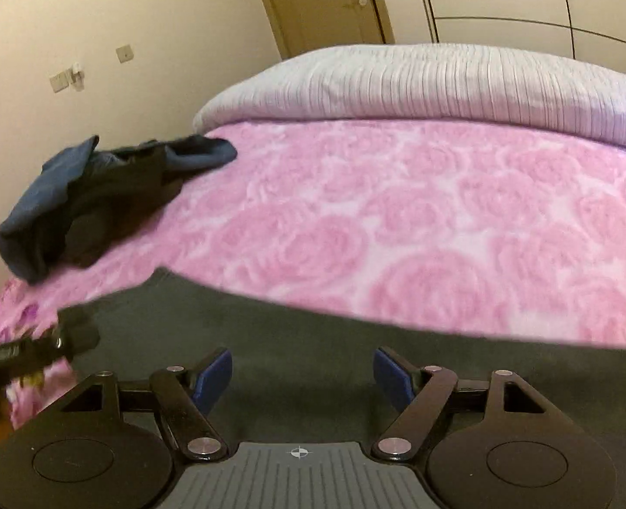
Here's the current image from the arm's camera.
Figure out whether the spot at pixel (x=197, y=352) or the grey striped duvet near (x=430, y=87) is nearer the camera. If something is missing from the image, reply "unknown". the spot at pixel (x=197, y=352)
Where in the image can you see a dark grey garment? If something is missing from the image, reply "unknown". (x=343, y=334)
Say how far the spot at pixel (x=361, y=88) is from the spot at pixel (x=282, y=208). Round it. 0.37m
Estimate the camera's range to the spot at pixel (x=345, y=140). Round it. 0.52m
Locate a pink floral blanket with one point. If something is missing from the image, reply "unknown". (x=386, y=216)
